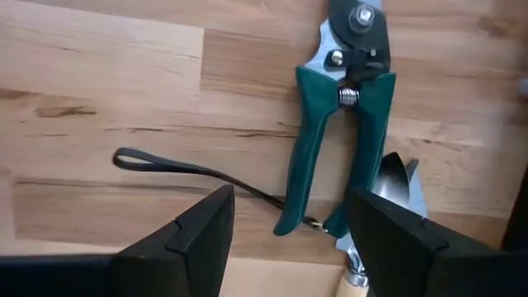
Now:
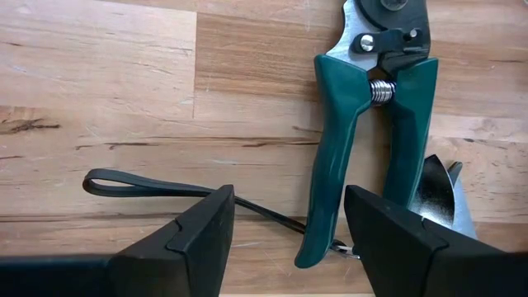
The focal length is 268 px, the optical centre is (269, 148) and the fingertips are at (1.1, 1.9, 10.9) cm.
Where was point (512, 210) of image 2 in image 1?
[465, 203]
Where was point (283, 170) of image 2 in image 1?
[268, 157]
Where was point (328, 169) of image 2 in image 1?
[302, 159]
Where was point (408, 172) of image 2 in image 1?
[369, 164]
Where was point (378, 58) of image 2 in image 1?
[346, 71]
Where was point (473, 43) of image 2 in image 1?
[433, 60]
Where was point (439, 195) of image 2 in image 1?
[396, 186]
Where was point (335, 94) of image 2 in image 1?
[309, 98]
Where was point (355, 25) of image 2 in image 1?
[329, 43]
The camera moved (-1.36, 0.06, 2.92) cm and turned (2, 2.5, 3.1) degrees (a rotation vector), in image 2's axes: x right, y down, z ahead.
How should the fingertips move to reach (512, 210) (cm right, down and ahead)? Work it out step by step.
Match in image 1: (465, 203)
Lens distortion: small
Without the rotation = (465, 203) rotated by (-2, -2.5, -3.1) degrees = (452, 201)
Parallax in x = 452 − 512 = -60 px
Pixels from centre = 452 − 269 = 183 px
Depth = (focal length × move right − pixels from centre × move ahead) ÷ parallax = (268 × (-1.36) − 183 × 2.92) ÷ (-60) = (-364.48 − 534.36) ÷ (-60) = -898.84 ÷ (-60) = 15.0 cm
Right of the camera ≈ 13.8 cm
Down from the camera ≈ 3.6 cm
Offset = (right, down, depth) − fingertips = (13.8, 3.6, 15.0) − (1.1, 1.9, 10.9) = (12.7, 1.7, 4.1) cm
Is that point where the fingertips would close? no
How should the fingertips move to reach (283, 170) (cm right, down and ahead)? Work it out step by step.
Match in image 1: (268, 157)
Lens distortion: small
Without the rotation = (268, 157) rotated by (-2, -2.5, -3.1) degrees = (257, 167)
Parallax in x = 257 − 283 = -26 px
Pixels from centre = 257 − 269 = -12 px
Depth = (focal length × move right − pixels from centre × move ahead) ÷ parallax = (268 × (-1.36) − (-12) × 2.92) ÷ (-26) = (-364.48 − (-35.04)) ÷ (-26) = -329.44 ÷ (-26) = 12.7 cm
Right of the camera = (x − centre x) × depth ÷ focal length = (283 − 269) × 12.7 ÷ 268 = 0.7 cm
Down from the camera = (y − centre y) × depth ÷ focal length = (170 − 148) × 12.7 ÷ 268 = 1.0 cm
Offset = (right, down, depth) − fingertips = (0.7, 1.0, 12.7) − (1.1, 1.9, 10.9) = (-0.4, -0.9, 1.8) cm
Is that point where the fingertips would close? no
